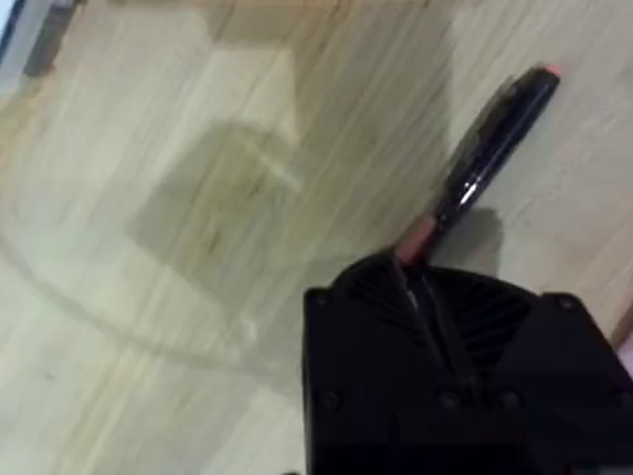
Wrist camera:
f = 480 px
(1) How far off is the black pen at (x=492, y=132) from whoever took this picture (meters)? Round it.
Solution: 0.19
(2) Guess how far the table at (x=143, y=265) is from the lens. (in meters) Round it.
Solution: 0.20
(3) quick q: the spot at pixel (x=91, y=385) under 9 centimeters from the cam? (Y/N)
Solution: N
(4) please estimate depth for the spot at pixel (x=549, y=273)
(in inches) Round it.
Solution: 9
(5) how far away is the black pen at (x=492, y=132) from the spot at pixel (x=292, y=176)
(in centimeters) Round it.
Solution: 8
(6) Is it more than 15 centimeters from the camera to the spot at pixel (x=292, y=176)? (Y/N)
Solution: Y
